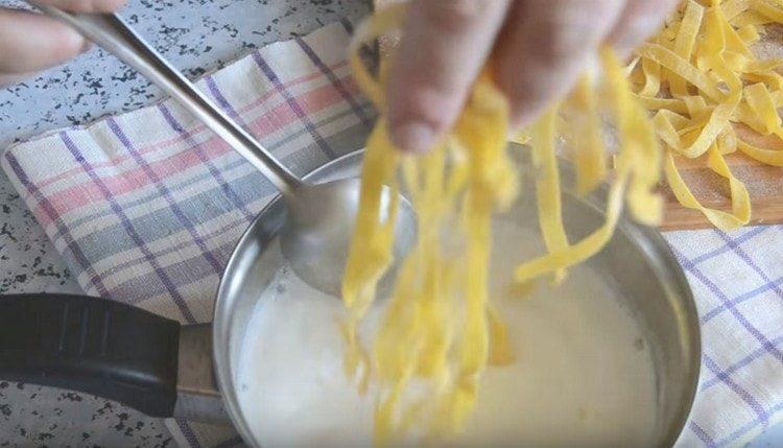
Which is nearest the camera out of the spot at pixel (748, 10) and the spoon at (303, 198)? the spoon at (303, 198)
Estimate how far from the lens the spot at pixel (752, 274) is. ~628 mm
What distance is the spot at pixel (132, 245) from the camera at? ~623 mm
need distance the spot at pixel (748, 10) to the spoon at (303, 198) ~299 mm
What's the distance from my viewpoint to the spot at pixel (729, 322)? ~606 mm
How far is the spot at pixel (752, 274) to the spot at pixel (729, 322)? ~33 mm
